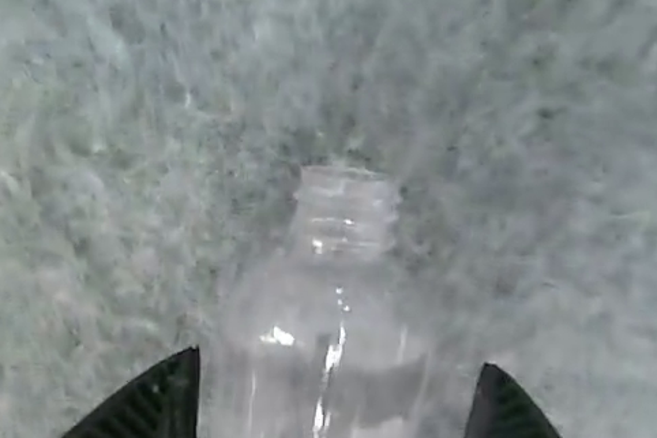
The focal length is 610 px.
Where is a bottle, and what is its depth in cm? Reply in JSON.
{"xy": [321, 365], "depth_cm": 14.1}
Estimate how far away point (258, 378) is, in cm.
14.1
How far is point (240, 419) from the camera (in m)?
0.144
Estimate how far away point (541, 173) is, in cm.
13.3
